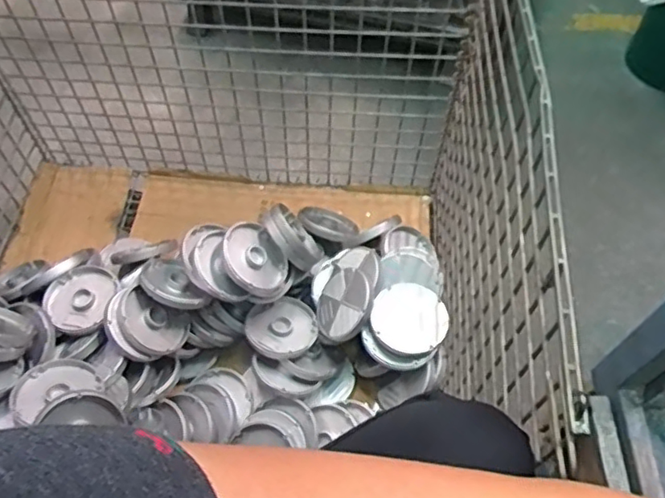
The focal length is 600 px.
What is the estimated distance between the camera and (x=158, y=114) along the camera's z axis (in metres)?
1.304

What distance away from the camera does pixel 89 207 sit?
1395 mm

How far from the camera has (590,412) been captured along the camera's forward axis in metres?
0.602

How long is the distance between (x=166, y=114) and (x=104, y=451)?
46.96 inches

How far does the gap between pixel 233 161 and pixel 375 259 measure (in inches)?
18.35

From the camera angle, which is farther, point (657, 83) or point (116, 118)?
point (657, 83)

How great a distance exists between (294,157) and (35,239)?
2.013 feet

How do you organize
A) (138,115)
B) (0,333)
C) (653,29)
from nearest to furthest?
(0,333), (138,115), (653,29)

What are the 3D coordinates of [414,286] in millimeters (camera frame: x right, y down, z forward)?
(154, 71, 1138)

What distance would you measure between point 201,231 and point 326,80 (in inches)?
15.32

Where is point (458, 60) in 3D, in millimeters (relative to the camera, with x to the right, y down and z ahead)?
(235, -352, 1140)

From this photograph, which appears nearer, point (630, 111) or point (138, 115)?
point (138, 115)

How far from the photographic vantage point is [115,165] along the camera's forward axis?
1.428 metres

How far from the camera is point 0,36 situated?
44.52 inches

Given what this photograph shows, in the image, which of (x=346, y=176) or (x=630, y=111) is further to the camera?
(x=630, y=111)

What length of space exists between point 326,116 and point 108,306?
584mm

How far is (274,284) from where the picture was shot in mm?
1128

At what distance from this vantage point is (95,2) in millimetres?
1067

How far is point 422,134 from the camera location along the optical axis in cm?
130.2

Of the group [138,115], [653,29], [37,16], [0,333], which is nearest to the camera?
[0,333]

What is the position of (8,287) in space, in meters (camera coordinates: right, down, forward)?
(-0.647, 0.076, 1.176)

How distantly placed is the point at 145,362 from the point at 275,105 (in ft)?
1.897

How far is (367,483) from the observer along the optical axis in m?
0.257
